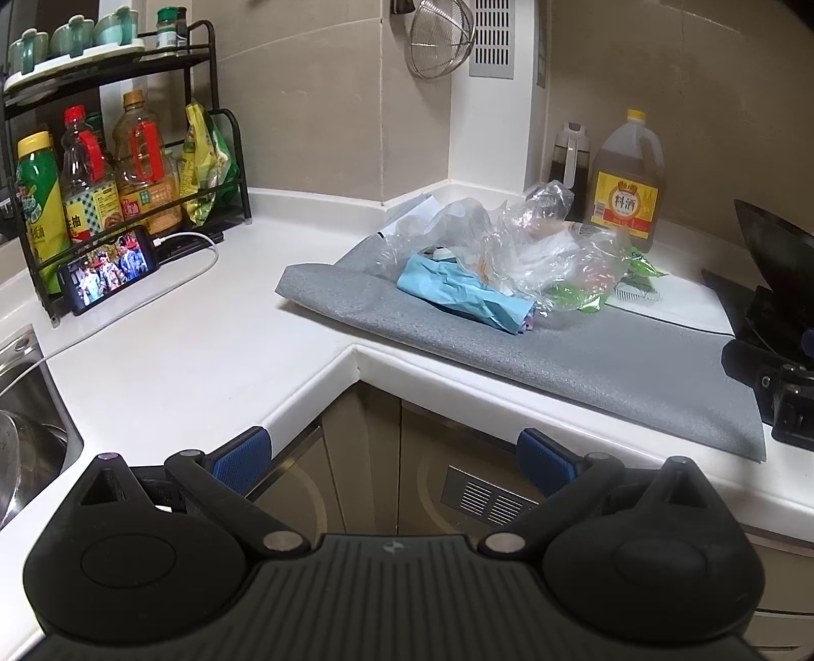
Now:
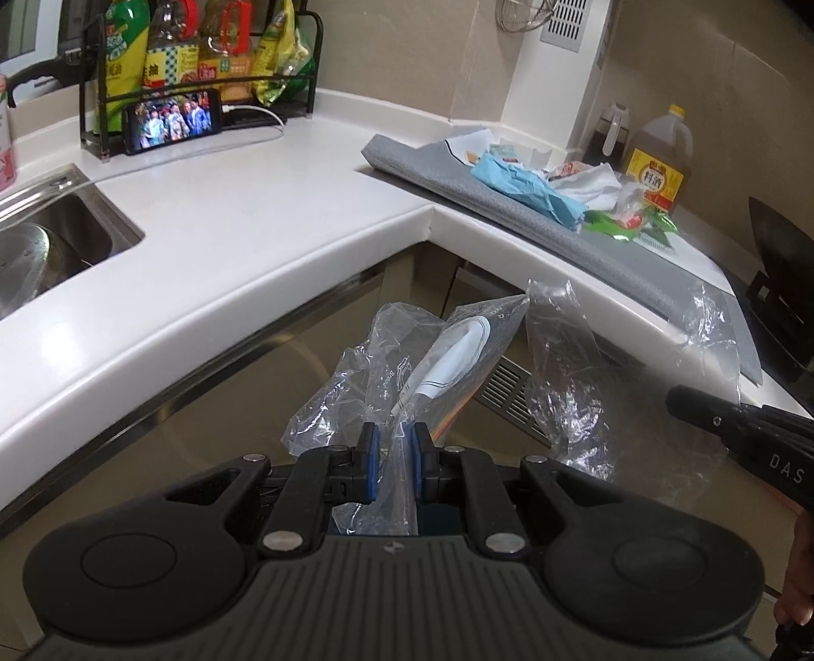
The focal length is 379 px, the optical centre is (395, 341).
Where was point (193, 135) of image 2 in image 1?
[131, 280]
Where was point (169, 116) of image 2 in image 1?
[103, 267]
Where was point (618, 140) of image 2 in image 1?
[579, 166]
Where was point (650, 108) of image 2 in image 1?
[608, 117]
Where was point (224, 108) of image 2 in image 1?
[156, 242]
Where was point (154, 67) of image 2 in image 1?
[76, 219]
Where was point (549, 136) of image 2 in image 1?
[503, 182]
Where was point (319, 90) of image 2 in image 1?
[252, 191]
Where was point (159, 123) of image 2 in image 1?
[94, 277]
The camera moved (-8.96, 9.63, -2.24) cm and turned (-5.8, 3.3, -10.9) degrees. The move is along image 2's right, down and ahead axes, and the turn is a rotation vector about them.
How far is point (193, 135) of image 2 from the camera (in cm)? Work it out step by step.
Same point in image 1: (131, 280)
Lens distortion: too large to triangulate
Estimated depth ≈ 44.4 cm
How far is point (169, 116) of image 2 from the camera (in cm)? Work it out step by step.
Same point in image 1: (103, 267)
Lens distortion: too large to triangulate
Estimated depth ≈ 40.1 cm
